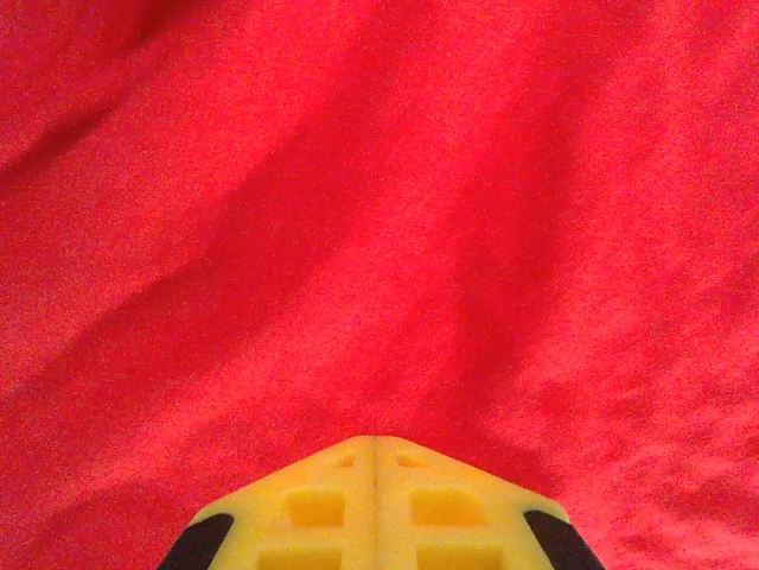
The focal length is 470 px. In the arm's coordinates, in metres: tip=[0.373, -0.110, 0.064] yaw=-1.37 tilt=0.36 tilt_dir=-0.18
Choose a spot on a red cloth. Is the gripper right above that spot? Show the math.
Red cloth: pixel (457, 228)
Going straight down, the gripper lands at: (357, 396)
Offset right in the image: about 0.028 m
Offset up in the image: about 0.046 m
Image right, in the arm's axes = (cos(yaw), sin(yaw)) = (cos(-1.37), sin(-1.37)) = (0.199, -0.980)
Image up, in the arm's axes = (-sin(yaw), cos(yaw)) = (0.980, 0.199)
Move = offset right * image right + offset up * image up = 0.028 * (0.199, -0.980) + 0.046 * (0.980, 0.199) = (0.051, -0.018) m
Goal = tip + move = (0.373, -0.110) + (0.051, -0.018) = (0.424, -0.128) m
Distance to move = sqrt(0.051^2 + (-0.018)^2) = 0.054 m
Lined up (within 0.02 m)? 0.054 >= 0.02, so no
